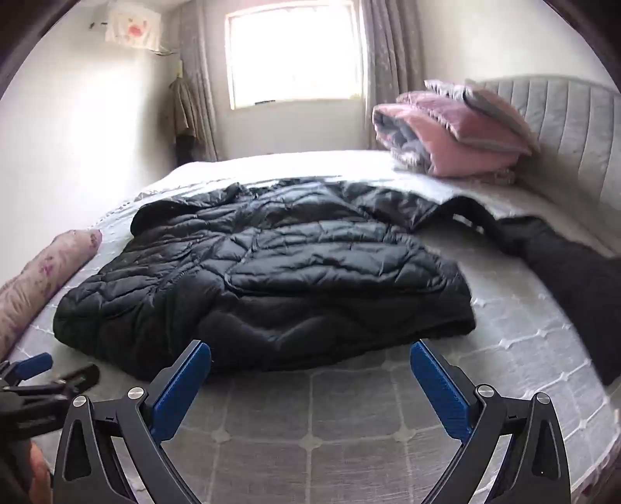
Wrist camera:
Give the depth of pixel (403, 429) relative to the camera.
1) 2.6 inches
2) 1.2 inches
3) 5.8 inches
3
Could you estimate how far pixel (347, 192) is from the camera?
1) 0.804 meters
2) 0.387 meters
2
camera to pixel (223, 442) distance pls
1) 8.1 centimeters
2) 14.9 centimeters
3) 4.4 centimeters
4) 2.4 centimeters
2
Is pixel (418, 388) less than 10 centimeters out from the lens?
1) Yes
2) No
2
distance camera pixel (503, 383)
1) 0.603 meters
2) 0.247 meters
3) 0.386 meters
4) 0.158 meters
4
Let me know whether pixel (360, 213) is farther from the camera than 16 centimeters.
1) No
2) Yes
2
